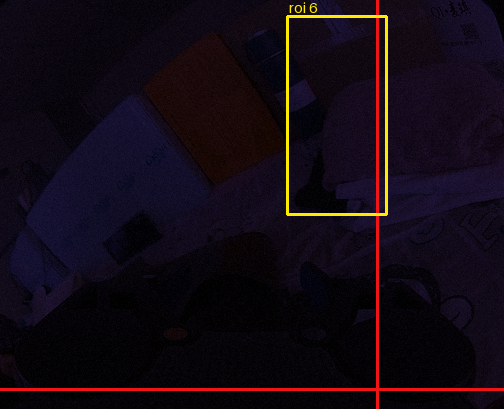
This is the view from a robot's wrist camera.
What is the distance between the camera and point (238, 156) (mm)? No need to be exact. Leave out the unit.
501
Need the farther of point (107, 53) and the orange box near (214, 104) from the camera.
point (107, 53)
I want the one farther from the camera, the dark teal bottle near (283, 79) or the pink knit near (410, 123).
dark teal bottle
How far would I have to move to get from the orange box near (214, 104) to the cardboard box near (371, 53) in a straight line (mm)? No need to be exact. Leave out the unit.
334
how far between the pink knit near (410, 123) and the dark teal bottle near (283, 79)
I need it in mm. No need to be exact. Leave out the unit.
234
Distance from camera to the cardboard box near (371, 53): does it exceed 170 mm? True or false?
true
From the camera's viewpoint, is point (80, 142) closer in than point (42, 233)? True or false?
false
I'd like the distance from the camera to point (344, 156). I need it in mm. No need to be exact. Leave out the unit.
210
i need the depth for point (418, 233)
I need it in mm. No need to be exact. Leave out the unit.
150
